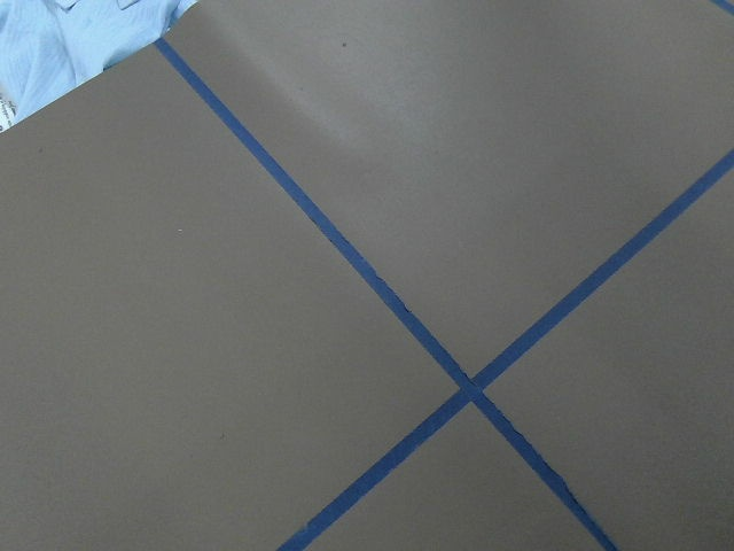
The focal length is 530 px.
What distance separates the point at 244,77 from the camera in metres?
0.449

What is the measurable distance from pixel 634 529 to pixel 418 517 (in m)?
0.127

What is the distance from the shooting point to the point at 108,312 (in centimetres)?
37.8

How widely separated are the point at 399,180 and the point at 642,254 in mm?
182

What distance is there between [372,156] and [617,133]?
0.192m

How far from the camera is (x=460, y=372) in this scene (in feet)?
1.153

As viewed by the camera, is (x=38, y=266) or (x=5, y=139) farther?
(x=5, y=139)

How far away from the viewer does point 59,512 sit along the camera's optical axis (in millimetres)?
331

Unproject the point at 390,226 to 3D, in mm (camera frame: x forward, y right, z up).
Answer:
(393, 17, 38)

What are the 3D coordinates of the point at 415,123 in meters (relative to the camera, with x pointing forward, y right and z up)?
(0.425, 0.038, 0.124)

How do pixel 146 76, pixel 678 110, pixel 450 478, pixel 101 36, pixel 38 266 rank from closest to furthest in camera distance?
pixel 450 478
pixel 38 266
pixel 678 110
pixel 146 76
pixel 101 36

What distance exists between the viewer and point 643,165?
0.403 meters

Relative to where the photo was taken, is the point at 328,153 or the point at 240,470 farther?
the point at 328,153

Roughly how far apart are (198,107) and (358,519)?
0.338m

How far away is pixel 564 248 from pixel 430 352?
0.406 feet

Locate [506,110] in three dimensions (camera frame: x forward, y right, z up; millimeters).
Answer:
(427, 111, 134)

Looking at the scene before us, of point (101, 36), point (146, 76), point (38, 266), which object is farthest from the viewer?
point (101, 36)

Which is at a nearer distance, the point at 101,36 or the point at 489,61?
the point at 489,61

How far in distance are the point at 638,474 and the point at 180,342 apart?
0.306 m

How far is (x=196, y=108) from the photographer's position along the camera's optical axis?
0.440 m

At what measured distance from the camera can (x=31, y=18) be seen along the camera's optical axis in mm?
595

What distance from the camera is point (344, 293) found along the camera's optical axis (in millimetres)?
375

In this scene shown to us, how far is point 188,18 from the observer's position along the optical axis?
476 millimetres
